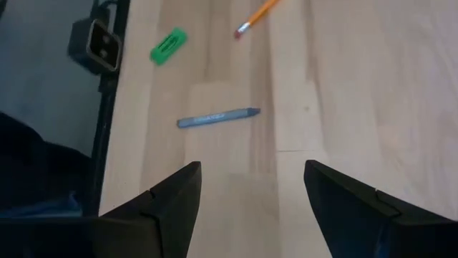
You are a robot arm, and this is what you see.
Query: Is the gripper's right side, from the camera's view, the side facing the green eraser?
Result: no
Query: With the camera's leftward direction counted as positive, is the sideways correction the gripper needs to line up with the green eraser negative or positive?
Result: positive
